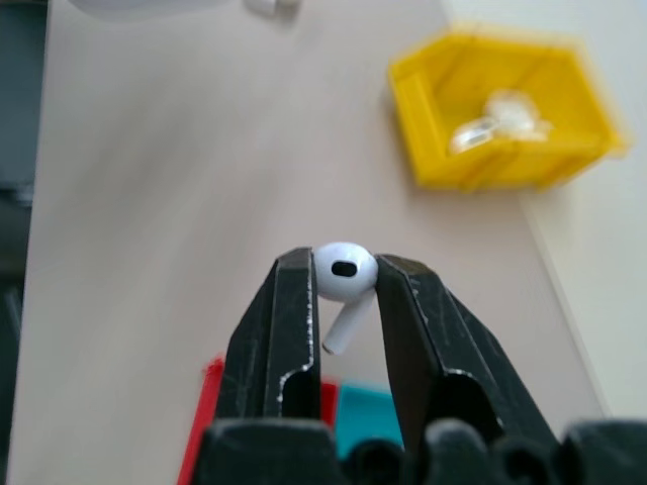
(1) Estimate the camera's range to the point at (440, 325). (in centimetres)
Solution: 6.6cm
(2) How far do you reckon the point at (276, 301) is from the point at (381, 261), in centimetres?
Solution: 3.6cm
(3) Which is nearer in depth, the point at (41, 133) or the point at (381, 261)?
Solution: the point at (381, 261)
